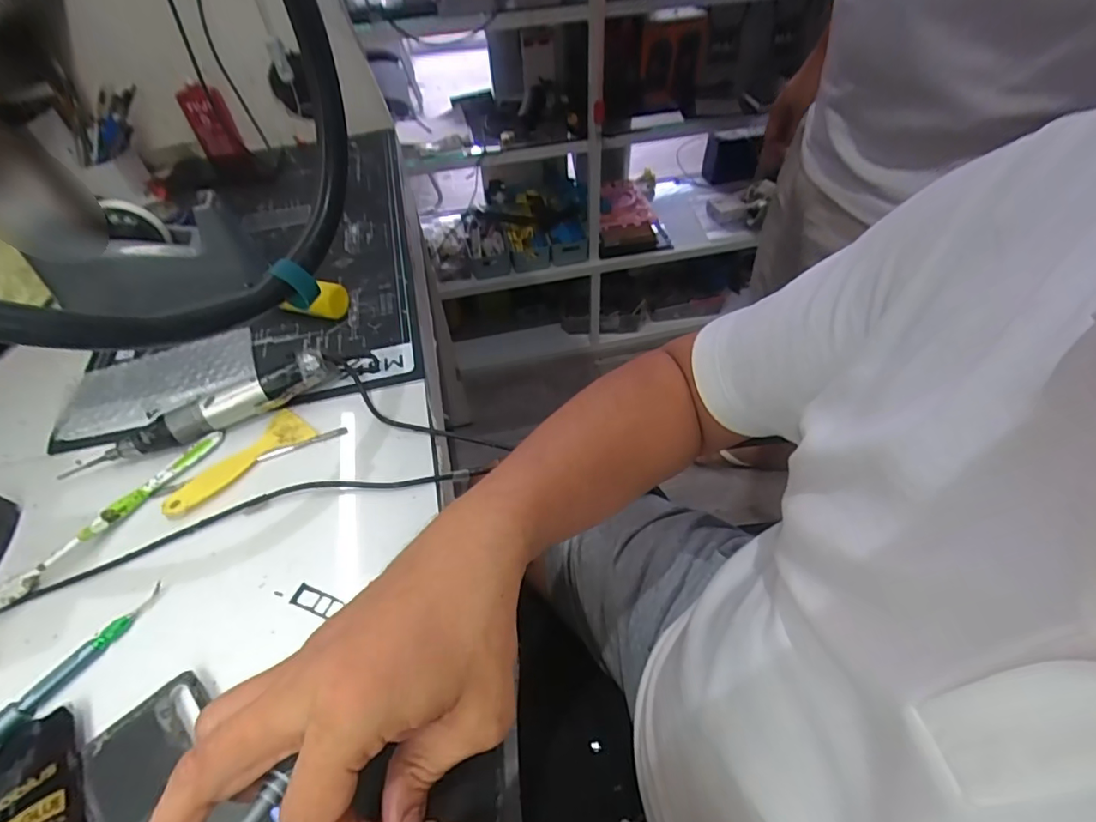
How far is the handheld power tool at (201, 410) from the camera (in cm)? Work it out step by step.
Edge pixels: (59, 479), (326, 359)
Actual span parallel to the image plane ≈ 26.1 cm
Span in pixels = √((326 - 59)² + (479 - 359)²) = 293 px
Focal length ≈ 540 px
Depth = focal length · actual span / span in pixels = 540 · 26.1 / 293 = 48.1 cm
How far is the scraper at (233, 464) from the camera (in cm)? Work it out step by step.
Edge pixels: (162, 507), (304, 419)
Actual span parallel to the image plane ≈ 14.2 cm
Span in pixels = √((304 - 162)² + (507 - 419)²) = 167 px
Depth = focal length · actual span / span in pixels = 540 · 14.2 / 167 = 45.9 cm
